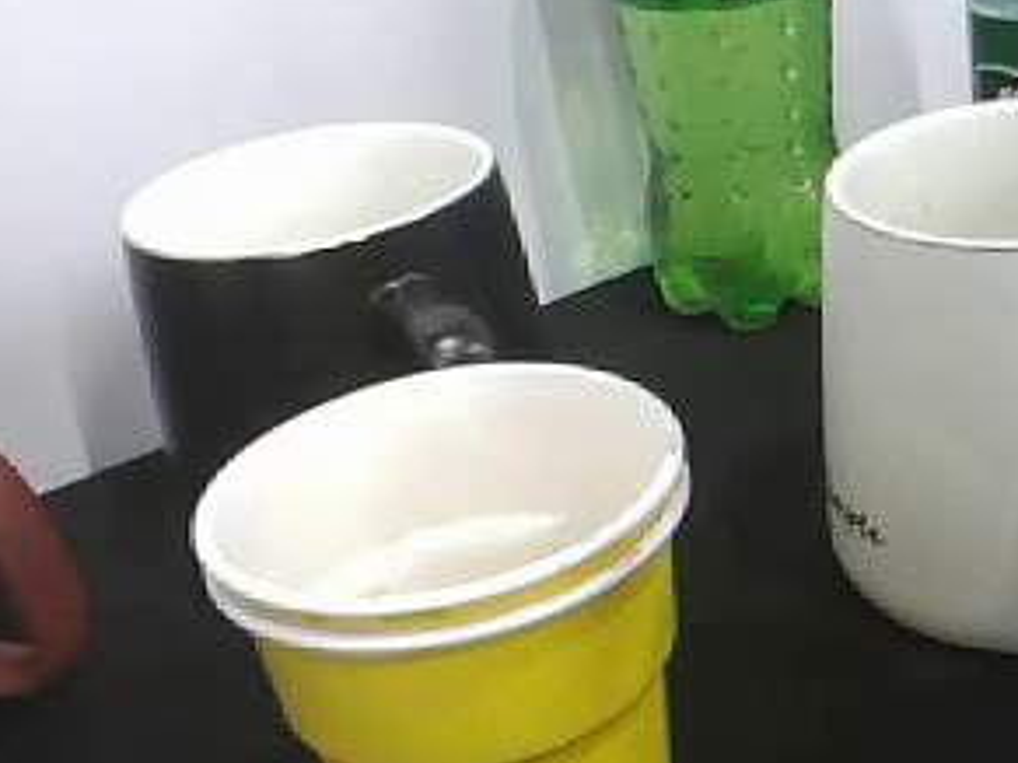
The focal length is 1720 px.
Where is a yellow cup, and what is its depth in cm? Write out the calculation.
Location: (460, 684)
Opposite edges: (317, 757), (674, 570)
Apparent span = √((674 - 317)² + (757 - 570)²) = 403 px
Physical span ≈ 5.8 cm
Distance = focal length · physical span / apparent span = 1720 · 5.8 / 403 = 24.8 cm
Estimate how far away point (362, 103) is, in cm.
47.6
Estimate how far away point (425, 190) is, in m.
0.400
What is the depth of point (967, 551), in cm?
32.7
